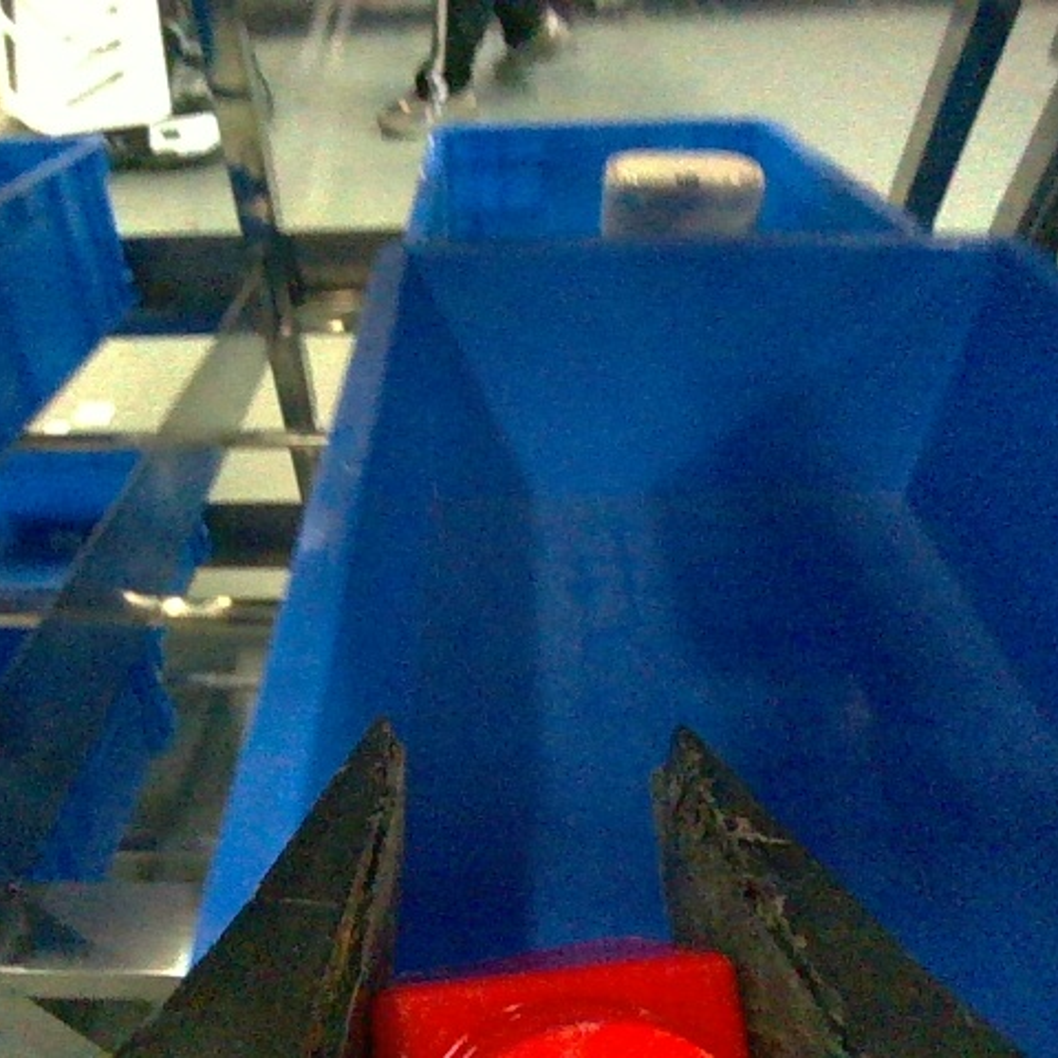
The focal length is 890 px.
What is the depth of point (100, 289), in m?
0.867
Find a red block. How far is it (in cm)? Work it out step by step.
Pixel: (560, 1003)
Opposite edges: (375, 999), (741, 999)
Size in the image = 741 - 375 = 366 px
Real size ≈ 3.2 cm
Depth = focal length × real size / size in the image = 890 × 3.2 / 366 = 7.8 cm
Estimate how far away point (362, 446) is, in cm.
33.3
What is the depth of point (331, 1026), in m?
0.066
